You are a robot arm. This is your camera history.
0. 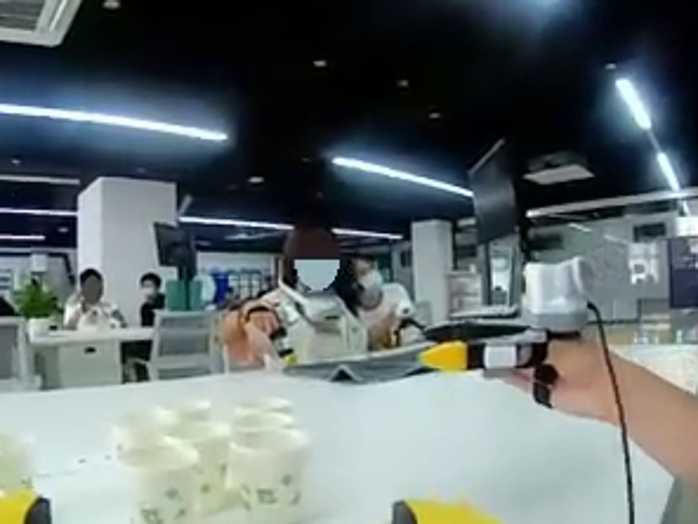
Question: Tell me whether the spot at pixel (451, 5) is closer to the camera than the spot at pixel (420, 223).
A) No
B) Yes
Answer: B

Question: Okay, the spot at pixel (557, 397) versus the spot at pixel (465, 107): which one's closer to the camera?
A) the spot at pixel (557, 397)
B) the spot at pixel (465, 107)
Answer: A

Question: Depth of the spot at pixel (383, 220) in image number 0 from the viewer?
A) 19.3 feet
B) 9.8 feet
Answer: A

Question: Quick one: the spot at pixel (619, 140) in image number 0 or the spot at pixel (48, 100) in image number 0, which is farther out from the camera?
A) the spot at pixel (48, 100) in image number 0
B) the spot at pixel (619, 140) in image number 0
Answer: B

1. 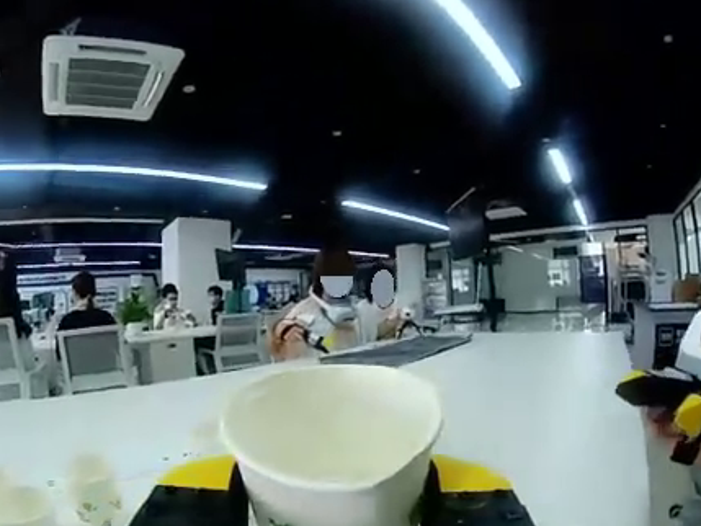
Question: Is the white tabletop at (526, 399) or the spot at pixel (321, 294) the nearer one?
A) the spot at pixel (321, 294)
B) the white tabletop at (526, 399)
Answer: B

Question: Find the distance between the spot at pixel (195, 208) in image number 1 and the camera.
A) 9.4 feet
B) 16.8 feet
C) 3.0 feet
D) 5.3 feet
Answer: B

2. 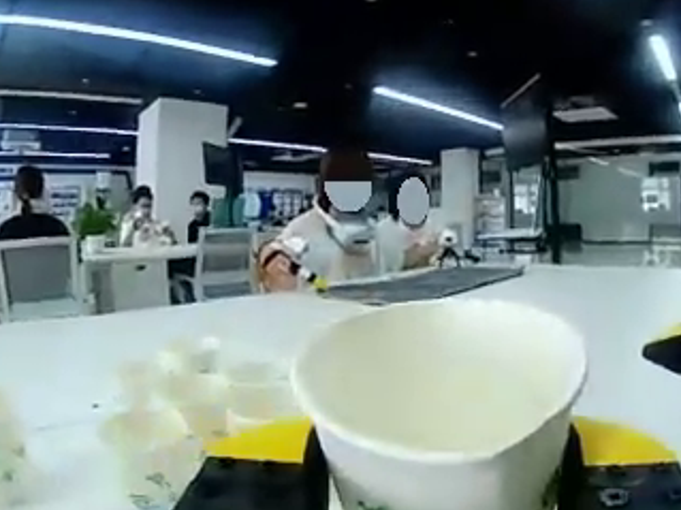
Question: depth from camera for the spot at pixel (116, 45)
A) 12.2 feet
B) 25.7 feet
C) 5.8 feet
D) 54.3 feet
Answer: A

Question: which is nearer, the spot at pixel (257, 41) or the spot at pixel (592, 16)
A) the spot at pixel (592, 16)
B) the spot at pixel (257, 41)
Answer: A

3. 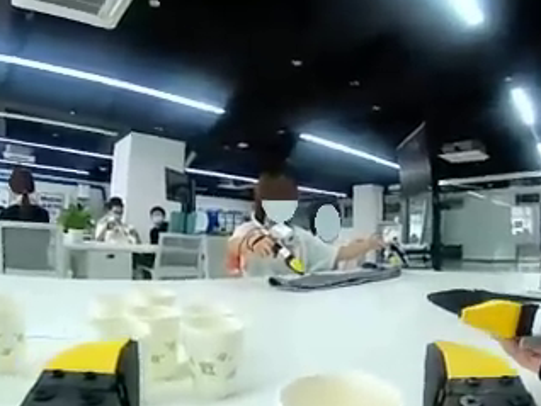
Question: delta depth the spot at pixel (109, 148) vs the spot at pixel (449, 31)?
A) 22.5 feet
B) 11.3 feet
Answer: B

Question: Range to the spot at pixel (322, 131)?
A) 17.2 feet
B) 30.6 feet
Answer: A

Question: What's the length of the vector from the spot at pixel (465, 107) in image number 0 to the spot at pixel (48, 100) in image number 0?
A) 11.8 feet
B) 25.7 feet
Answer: A

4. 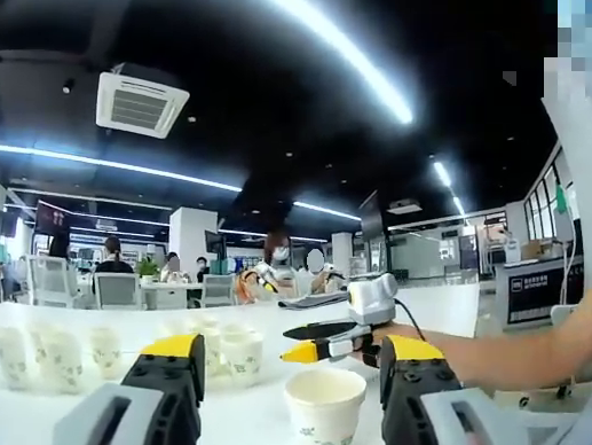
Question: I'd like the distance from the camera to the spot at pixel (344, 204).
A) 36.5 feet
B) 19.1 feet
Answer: B

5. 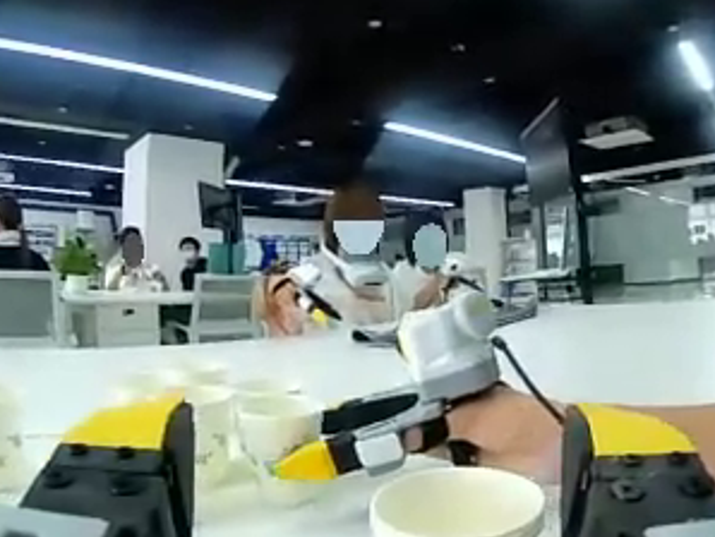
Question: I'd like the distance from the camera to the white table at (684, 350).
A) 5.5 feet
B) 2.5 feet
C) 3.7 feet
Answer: B

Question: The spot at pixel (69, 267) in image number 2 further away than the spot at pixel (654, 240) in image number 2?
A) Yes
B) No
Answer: B

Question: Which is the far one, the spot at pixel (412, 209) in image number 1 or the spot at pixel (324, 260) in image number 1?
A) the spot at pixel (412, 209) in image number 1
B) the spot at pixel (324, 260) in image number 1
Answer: A

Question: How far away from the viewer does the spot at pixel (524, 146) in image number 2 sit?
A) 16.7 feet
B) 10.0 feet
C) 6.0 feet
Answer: C

